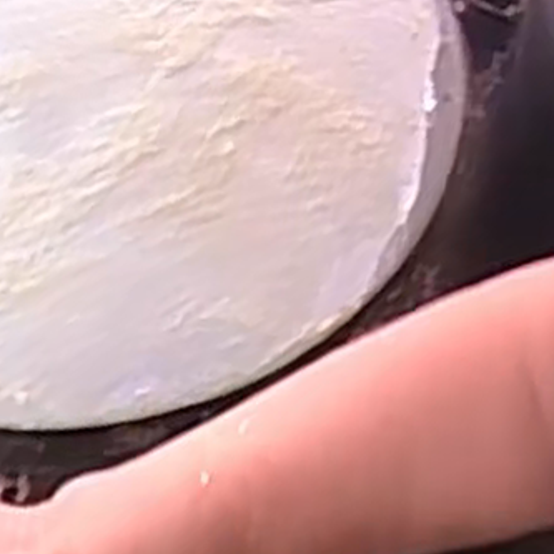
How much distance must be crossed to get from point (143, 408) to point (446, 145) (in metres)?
0.187

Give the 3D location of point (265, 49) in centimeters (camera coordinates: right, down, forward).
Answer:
(-0.5, -10.9, 60.4)

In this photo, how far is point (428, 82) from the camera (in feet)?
1.997

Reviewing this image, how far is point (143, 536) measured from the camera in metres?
0.396

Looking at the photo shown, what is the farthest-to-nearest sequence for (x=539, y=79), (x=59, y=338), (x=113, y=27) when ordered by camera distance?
(x=539, y=79), (x=113, y=27), (x=59, y=338)

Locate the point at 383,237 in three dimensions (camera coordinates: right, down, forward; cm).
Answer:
(4.7, -1.8, 57.0)

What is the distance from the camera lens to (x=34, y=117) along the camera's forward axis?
576 millimetres

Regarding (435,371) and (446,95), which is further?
(446,95)

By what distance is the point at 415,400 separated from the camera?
0.412m

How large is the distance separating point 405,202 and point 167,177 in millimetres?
107

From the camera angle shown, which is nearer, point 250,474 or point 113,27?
point 250,474

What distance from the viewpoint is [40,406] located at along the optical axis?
531 mm

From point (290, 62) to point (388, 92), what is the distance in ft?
0.159

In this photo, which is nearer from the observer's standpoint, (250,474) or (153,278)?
(250,474)

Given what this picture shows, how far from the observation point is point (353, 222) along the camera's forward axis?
57.0cm

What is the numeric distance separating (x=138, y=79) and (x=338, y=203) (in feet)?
0.364

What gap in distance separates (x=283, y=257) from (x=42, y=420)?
4.88 inches

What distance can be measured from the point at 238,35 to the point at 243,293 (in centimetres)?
13.5

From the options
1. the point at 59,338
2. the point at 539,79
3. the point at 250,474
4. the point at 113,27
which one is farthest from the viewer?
the point at 539,79

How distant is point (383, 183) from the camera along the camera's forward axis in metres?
0.581

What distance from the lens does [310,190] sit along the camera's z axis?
0.572 meters

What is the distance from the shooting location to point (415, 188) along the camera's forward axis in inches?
22.90

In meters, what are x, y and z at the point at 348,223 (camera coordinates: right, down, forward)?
(0.031, -0.024, 0.569)
